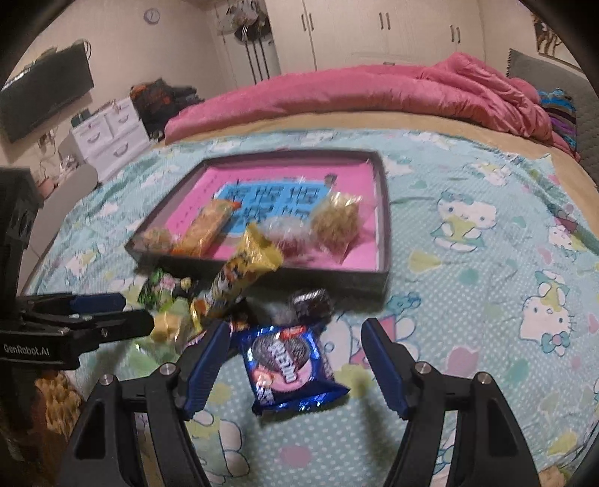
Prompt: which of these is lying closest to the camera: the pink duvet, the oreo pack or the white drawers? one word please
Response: oreo

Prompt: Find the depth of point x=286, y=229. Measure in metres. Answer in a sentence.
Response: The z-distance from the camera to point x=286, y=229 is 0.204 m.

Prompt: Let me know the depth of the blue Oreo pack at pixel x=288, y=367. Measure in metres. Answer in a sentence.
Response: The distance from the camera to the blue Oreo pack at pixel x=288, y=367 is 0.140 m.

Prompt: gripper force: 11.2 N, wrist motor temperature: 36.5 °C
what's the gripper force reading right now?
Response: 11.2 N

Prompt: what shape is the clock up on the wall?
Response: it's round

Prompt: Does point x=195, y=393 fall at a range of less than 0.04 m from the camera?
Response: Nope.

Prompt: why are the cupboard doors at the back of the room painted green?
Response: the cupboard doors at the back aren't green, they're white.

